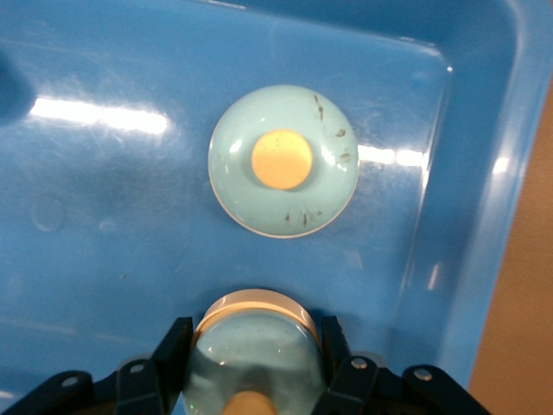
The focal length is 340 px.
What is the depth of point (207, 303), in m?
0.161
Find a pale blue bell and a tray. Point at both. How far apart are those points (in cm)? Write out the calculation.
Pale blue bell: at (254, 354), depth: about 12.6 cm
Tray: at (484, 173), depth: about 12.5 cm
Gap in the image plane: about 11.0 cm
Depth gap = 12.6 - 12.5 = 0.1 cm
Straight-line distance = sqrt(gap in the image plane^2 + depth gap^2) = sqrt(11.0^2 + 0.1^2) = 11.0 cm
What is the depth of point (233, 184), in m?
0.120
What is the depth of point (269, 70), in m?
0.149
